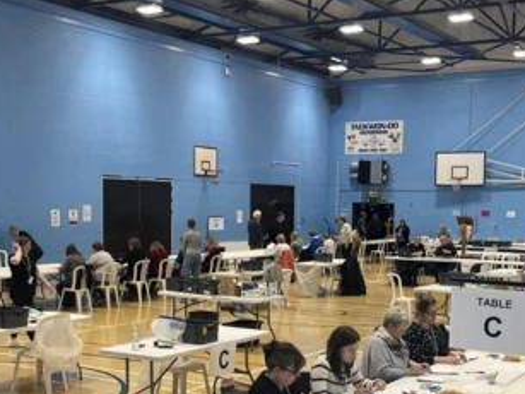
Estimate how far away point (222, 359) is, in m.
6.891
